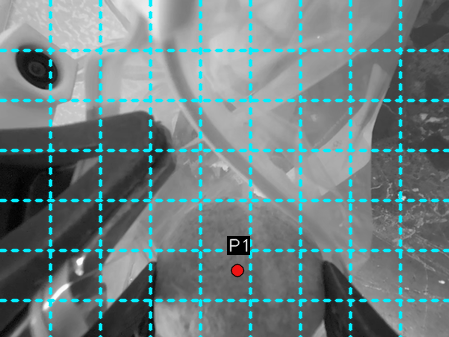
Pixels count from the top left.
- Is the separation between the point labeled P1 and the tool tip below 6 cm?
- yes
